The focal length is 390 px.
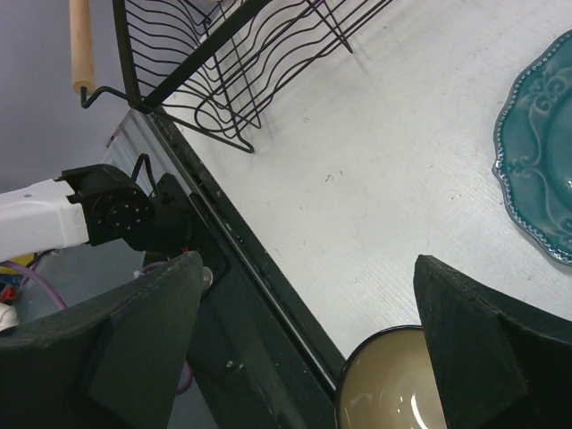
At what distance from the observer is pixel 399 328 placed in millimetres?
265

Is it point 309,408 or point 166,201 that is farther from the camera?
point 166,201

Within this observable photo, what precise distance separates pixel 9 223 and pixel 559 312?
0.47m

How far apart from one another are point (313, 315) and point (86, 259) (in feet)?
1.53

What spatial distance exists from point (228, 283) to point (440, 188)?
0.26 metres

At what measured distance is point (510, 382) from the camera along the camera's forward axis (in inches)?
2.93

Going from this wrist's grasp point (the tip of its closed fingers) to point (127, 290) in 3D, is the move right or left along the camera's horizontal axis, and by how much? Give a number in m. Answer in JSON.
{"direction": "left", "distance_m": 0.050}

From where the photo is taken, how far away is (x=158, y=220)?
18.72 inches

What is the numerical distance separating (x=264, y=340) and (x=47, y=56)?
1.654 feet

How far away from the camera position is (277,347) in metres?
0.40

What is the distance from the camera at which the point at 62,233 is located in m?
0.40

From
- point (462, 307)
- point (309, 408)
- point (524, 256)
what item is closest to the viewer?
point (462, 307)

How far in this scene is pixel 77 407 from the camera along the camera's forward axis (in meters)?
0.07

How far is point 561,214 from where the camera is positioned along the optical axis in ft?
0.86

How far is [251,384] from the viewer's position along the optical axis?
41.0 centimetres

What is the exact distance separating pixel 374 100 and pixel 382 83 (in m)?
0.02

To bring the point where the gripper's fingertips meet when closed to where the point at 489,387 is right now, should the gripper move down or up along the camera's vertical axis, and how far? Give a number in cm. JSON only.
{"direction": "down", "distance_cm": 2.1}

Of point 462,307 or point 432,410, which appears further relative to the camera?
point 432,410

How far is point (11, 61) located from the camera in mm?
557

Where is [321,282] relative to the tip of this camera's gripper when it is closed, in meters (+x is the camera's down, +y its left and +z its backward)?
(0.051, -0.028, -0.240)

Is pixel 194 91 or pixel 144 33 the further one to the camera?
pixel 194 91

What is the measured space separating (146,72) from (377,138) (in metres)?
0.28

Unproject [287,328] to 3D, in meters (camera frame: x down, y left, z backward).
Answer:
(0.118, -0.002, -0.402)

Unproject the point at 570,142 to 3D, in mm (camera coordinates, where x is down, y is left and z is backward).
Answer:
(-54, -214, -274)

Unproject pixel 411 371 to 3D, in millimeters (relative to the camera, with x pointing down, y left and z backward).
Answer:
(122, -98, -295)

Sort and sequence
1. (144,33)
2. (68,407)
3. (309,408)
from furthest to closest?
(144,33)
(309,408)
(68,407)

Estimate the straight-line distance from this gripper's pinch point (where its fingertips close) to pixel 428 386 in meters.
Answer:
0.21
